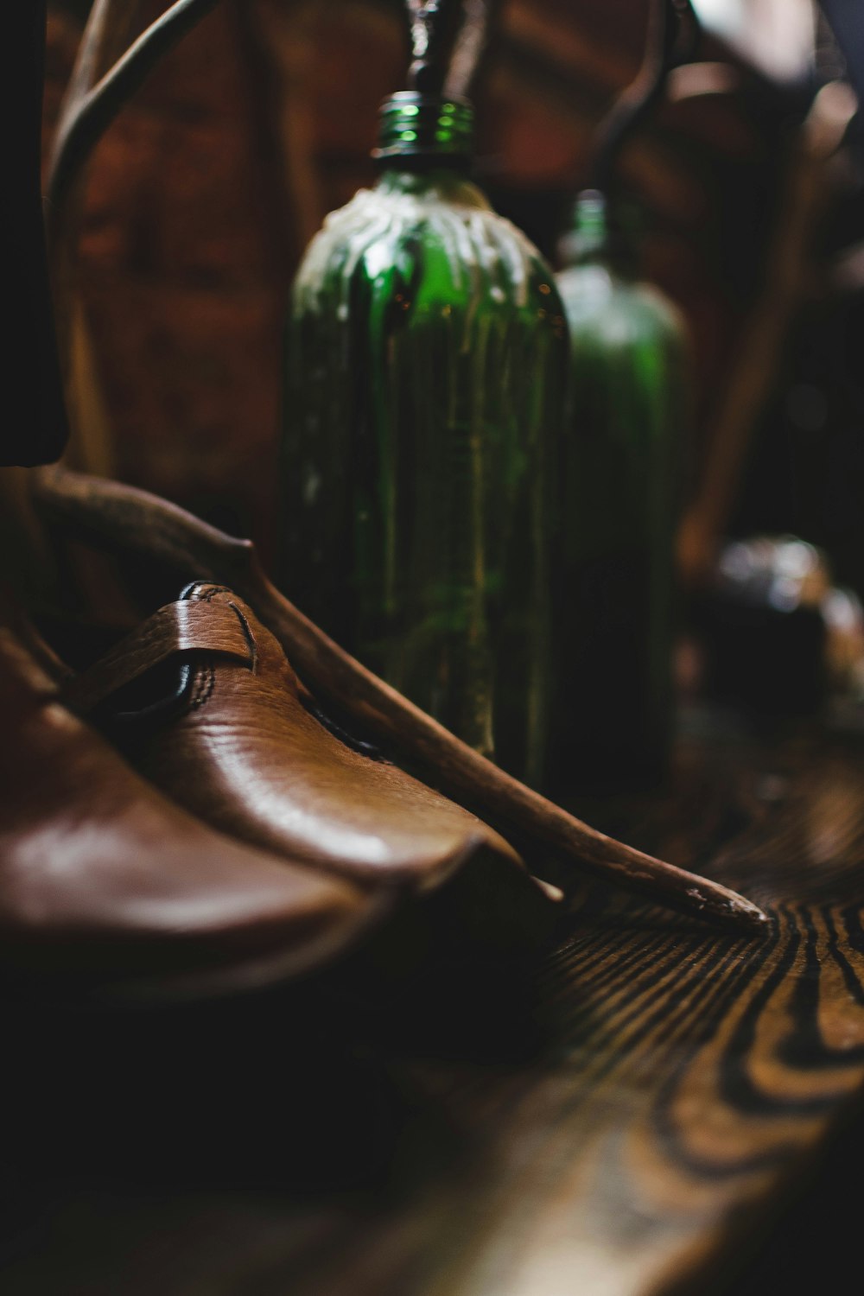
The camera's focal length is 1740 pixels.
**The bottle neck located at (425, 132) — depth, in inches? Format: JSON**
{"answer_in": 28.4}

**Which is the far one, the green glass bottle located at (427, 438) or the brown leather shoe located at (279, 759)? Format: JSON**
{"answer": "green glass bottle"}

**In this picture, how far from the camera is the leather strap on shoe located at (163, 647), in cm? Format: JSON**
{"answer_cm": 56.4}

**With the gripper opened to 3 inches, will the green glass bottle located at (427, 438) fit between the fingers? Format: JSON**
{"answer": false}

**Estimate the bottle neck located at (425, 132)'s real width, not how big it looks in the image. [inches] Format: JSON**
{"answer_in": 1.5}

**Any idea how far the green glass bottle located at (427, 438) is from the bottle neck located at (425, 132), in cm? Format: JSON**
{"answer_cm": 13.5}

